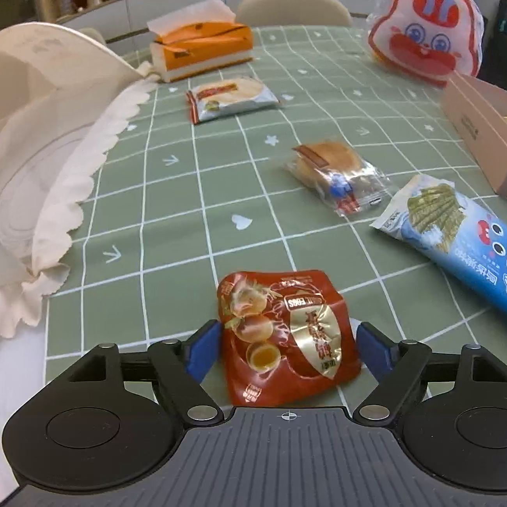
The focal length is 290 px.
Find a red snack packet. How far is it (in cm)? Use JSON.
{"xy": [284, 337], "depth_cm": 12.5}
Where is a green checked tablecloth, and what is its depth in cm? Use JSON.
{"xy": [169, 218], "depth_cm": 21.1}
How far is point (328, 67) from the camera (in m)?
0.410
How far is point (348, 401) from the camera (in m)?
0.141
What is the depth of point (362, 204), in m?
0.216
